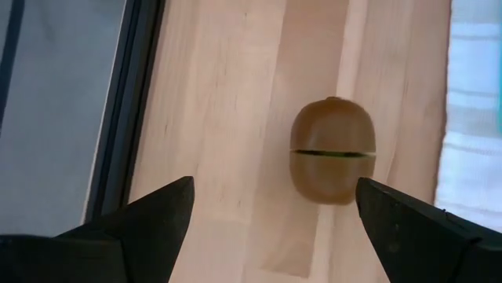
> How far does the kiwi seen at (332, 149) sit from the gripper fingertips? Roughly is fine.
4 centimetres.
